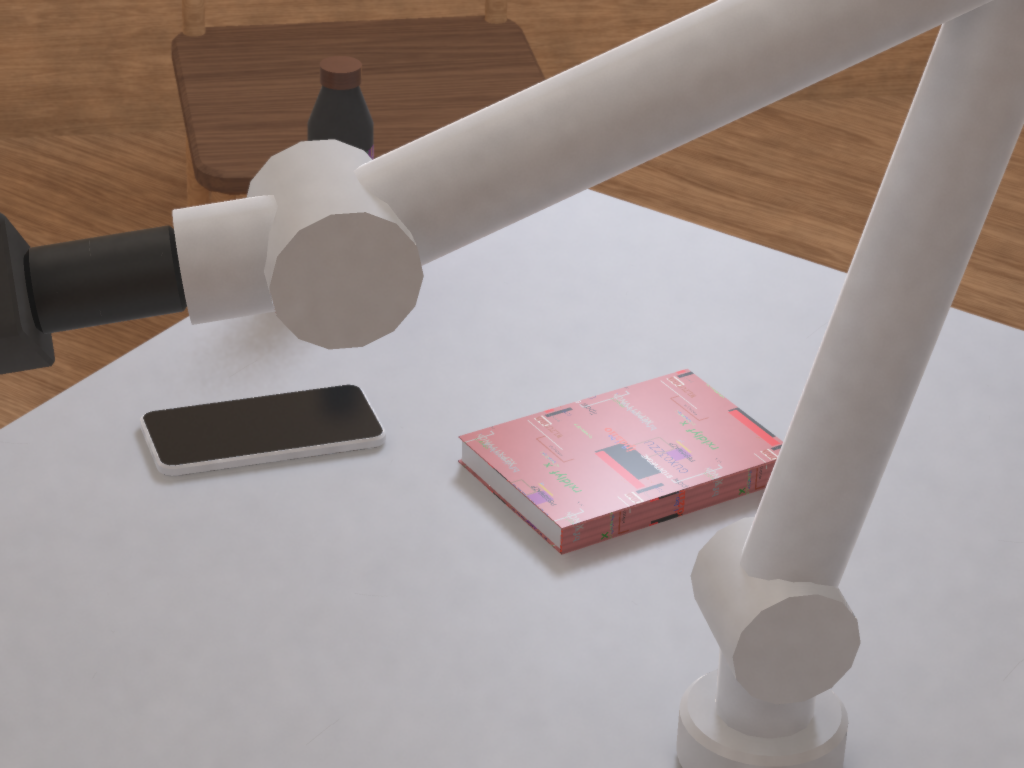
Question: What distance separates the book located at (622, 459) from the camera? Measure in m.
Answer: 1.78

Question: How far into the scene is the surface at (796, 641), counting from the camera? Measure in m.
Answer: 1.46

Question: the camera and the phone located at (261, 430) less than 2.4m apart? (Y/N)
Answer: Y

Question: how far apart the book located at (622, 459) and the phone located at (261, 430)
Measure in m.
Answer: 0.24

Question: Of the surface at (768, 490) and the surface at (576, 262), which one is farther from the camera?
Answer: surface at (576, 262)

